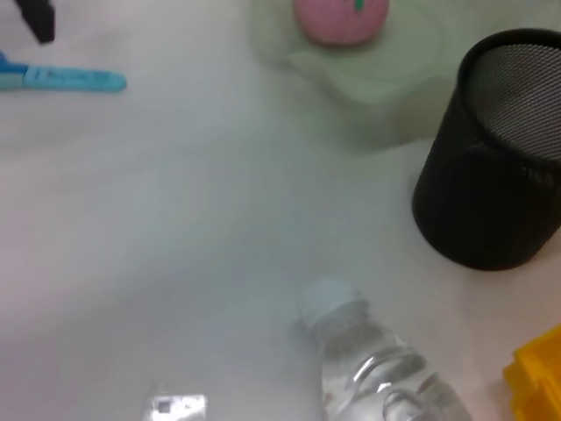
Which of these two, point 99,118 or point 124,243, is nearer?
point 124,243

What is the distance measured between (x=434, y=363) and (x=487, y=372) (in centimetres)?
2.7

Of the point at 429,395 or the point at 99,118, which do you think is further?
the point at 99,118

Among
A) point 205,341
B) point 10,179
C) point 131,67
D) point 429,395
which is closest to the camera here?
point 429,395

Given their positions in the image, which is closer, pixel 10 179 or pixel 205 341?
pixel 205 341

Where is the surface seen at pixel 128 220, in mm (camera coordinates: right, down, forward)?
(-95, 5, 321)

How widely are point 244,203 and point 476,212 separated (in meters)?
0.136

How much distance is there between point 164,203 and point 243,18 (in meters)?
0.173

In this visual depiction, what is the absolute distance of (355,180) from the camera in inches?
13.33

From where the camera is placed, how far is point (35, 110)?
14.34 inches

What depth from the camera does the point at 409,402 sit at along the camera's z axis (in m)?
0.243

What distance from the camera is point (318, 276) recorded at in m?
0.304

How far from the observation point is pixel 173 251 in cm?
31.1

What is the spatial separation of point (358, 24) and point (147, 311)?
0.764 feet

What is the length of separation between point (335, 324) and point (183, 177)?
5.54 inches

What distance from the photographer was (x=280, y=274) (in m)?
0.304

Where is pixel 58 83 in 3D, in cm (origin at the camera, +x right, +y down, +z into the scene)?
(-15.7, -8.8, 36.9)

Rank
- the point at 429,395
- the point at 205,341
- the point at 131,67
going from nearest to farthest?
the point at 429,395 → the point at 205,341 → the point at 131,67

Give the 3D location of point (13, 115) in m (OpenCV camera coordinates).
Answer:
(-0.184, -0.065, 0.362)

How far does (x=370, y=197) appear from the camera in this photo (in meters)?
0.332

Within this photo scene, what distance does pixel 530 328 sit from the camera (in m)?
0.291

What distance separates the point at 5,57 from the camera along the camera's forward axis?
1.254 ft
